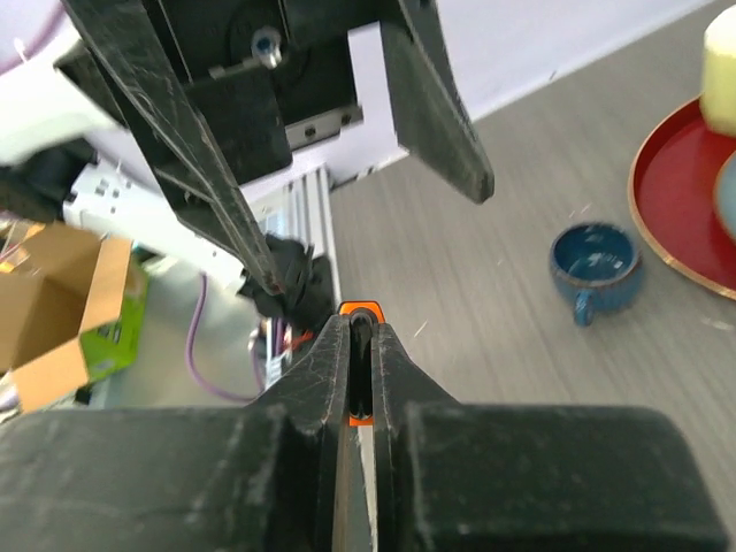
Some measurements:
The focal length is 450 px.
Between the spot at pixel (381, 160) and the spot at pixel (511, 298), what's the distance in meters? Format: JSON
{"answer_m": 0.391}
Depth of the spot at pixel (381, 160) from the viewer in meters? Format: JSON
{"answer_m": 0.797}
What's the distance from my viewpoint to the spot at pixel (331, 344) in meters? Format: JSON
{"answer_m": 0.115}
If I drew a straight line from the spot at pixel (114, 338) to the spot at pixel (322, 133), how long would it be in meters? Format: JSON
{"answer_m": 0.683}
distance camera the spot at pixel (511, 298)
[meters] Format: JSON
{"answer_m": 0.514}
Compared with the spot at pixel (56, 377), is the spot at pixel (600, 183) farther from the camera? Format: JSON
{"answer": false}
